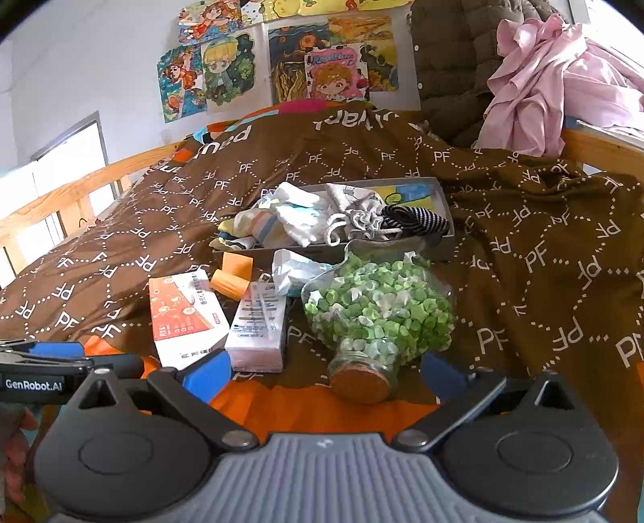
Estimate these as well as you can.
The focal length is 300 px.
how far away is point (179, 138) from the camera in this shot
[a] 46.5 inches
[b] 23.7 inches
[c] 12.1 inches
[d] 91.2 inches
a
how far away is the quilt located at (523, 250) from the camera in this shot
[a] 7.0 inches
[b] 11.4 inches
b
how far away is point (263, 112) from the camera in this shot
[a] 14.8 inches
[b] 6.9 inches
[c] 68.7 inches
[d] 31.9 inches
d
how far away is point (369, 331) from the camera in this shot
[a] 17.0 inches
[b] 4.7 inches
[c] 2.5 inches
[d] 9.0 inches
d
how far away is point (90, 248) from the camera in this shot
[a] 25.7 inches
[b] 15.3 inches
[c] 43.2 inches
b
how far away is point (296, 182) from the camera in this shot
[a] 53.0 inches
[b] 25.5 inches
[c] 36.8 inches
b
